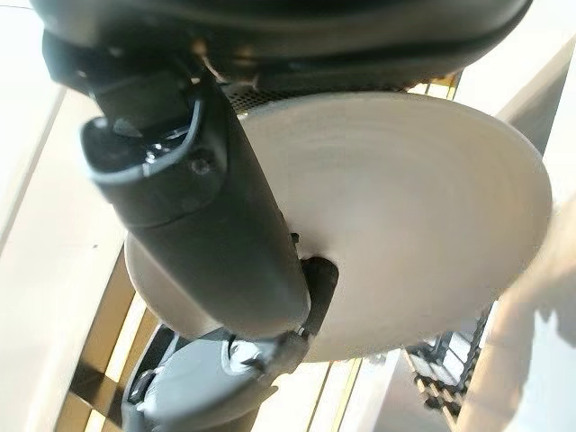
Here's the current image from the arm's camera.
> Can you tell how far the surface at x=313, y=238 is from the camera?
12.9 cm.
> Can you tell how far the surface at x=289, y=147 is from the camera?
9.5 cm.
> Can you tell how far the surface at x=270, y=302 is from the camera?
7.5 cm.
